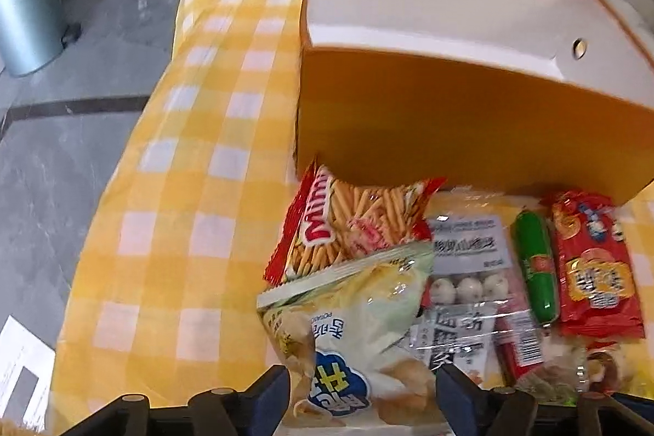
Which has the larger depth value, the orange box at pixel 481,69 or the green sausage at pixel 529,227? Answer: The green sausage lies farther out.
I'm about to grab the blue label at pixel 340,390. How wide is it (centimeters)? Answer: About 2.4 centimeters across.
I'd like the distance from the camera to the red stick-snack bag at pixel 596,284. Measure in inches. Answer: Approximately 10.1 inches.
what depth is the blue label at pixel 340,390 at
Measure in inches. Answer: 6.5 inches or so.
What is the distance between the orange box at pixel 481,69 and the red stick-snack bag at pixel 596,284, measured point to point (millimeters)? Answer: That's roughly 167 millimeters.
